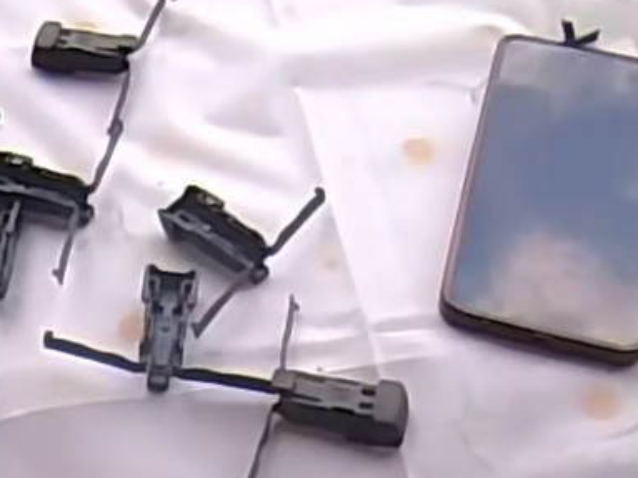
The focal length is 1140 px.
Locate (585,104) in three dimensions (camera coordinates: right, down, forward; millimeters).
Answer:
(114, -58, 504)

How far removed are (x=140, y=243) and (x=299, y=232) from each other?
6.4 centimetres

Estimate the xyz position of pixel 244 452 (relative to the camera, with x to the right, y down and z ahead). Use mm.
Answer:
(-26, 74, 396)

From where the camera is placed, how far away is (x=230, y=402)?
0.408m

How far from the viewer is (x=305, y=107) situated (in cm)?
50.6

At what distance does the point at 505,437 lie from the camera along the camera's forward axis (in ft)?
1.340

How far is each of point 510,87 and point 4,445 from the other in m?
0.269

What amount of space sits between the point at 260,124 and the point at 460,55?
4.04 inches

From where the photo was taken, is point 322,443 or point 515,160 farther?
point 515,160

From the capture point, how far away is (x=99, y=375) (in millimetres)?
412

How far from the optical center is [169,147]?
0.487 metres

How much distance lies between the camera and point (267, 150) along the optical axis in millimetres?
490

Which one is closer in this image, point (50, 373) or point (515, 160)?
point (50, 373)

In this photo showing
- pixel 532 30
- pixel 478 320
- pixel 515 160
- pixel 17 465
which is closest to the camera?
pixel 17 465

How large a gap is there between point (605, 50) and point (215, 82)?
7.20 inches

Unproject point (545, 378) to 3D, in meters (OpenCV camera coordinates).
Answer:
(0.082, 0.051, 0.426)

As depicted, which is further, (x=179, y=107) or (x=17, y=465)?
(x=179, y=107)

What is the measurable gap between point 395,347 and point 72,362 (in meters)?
0.120

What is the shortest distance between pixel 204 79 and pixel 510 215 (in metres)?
0.149

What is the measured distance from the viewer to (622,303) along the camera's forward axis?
1.445ft

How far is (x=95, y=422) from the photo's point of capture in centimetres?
40.1

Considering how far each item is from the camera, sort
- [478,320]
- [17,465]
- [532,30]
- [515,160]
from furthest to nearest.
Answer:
[532,30] → [515,160] → [478,320] → [17,465]

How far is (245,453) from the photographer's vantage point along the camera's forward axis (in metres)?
0.396
